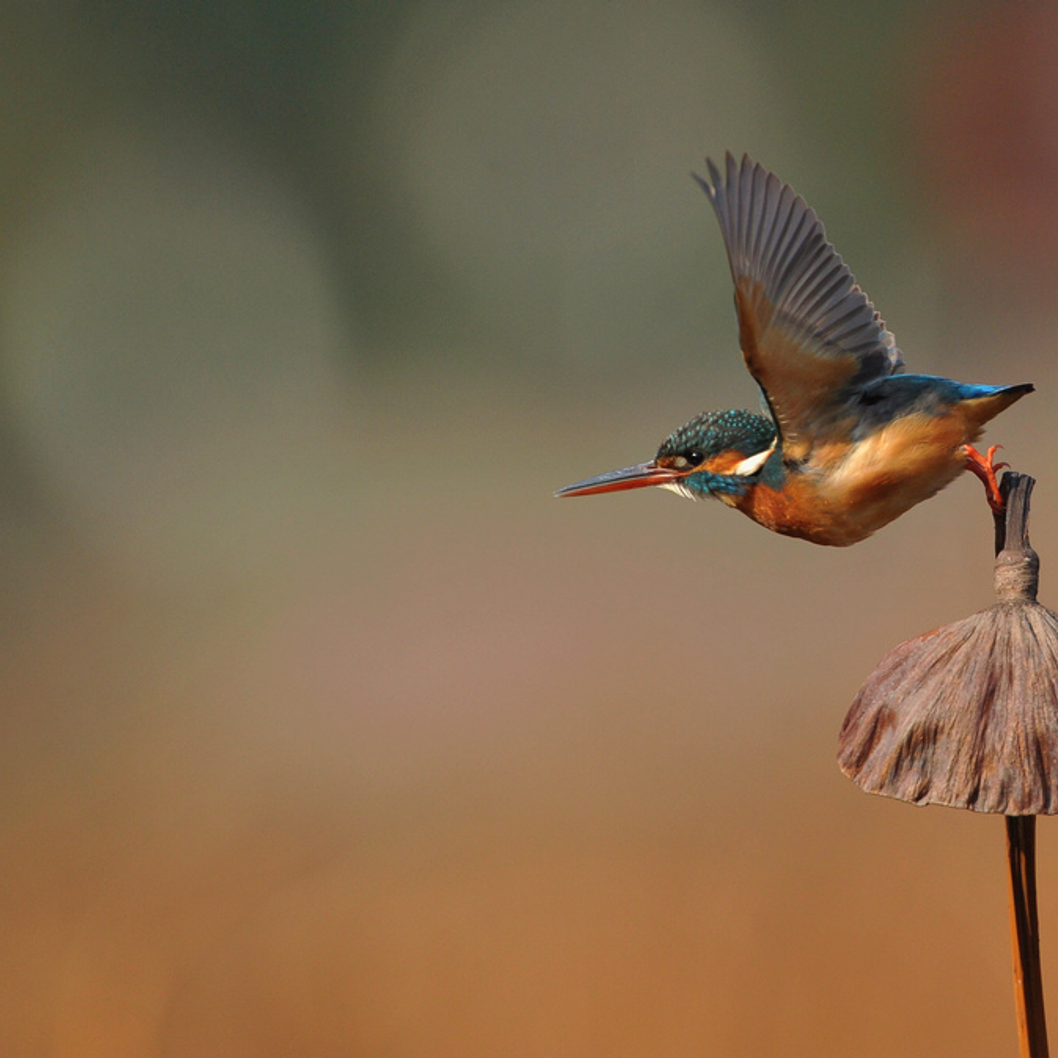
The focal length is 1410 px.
> distance camera the bird at 815,390
Report lengths in centimetres.
~47.6 cm
> Please tell me the depth of the surface at 736,202 as seen from the camera. Report lengths in centimetres.
~45.3 cm
> Does the surface at 841,341 fall at a range of less than 60 cm from the camera? Reply YES or NO.
YES
> The bird at 815,390 and the surface at 804,360: distance? Report lengths in centimetres.
~1.1 cm
> Report the depth value at the surface at 804,360. Report lengths in centimetres.
~47.2 cm
